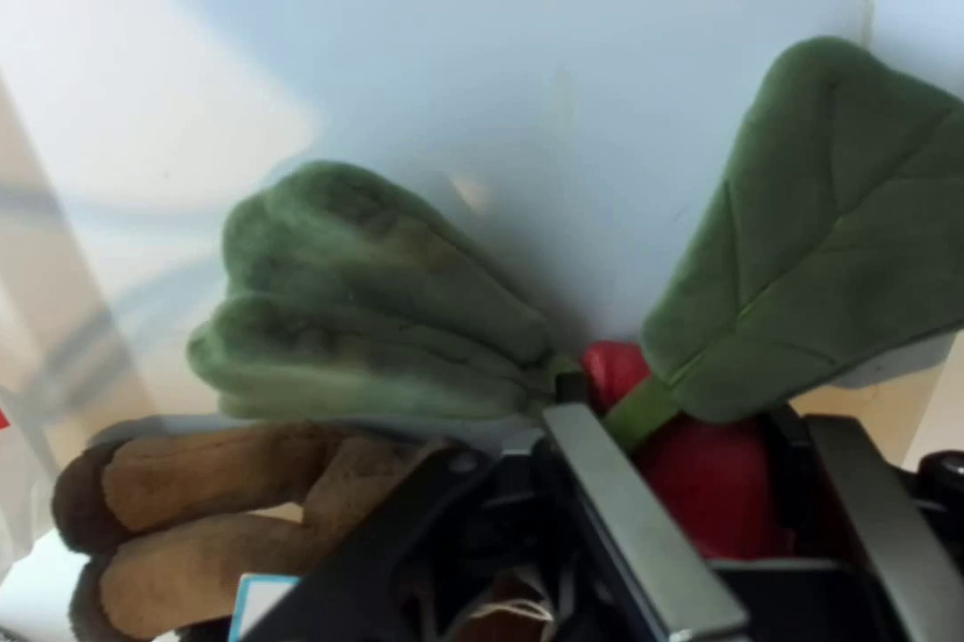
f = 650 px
Against the green leaf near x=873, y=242, is the brown plush farther from or nearer to the camera? Reply farther or closer.
farther

In camera depth, does carrying the green leaf to the plastic bag near x=8, y=473 take it farther from the lens or closer to the lens?
farther

I'm curious, is the green leaf narrower than 3 centimeters? True or false?
false

Which direction, right or left, would a robot push the green leaf to get it to the plastic bag near x=8, y=473?
left

To put the plastic bag near x=8, y=473 where the brown plush is, should it go right or left in the photo?
right

